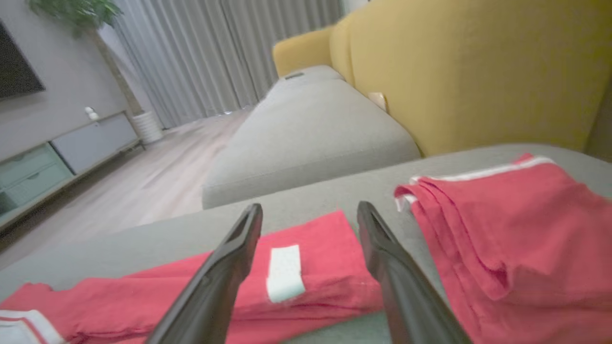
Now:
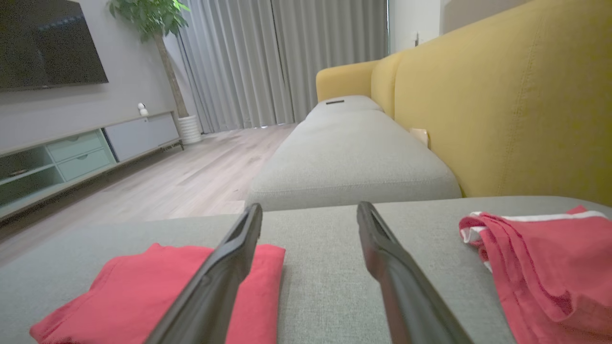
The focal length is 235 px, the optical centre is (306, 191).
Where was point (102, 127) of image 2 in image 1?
[49, 140]
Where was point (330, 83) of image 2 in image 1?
[288, 56]
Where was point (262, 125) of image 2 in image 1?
[226, 111]
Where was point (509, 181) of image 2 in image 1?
[463, 135]
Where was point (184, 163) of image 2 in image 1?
[148, 164]
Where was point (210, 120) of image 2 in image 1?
[169, 114]
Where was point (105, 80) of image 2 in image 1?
[40, 88]
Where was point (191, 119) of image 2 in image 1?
[147, 115]
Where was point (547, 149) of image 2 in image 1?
[496, 96]
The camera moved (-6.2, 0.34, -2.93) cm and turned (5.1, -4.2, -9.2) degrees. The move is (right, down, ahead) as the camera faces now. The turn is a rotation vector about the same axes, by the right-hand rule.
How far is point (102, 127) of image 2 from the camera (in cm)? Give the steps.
In image 1: (49, 140)
Lens distortion: too large to triangulate
Depth by eye ≈ 195.2 cm
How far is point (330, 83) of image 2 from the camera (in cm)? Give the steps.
In image 1: (288, 56)
Lens distortion: small
With the camera's turn undone = (288, 56) rotated by (-5.1, 4.2, 9.2) degrees = (325, 83)
Shift in x = 325 - 330 = -5 px, too small to triangulate
Depth by eye ≈ 270.1 cm
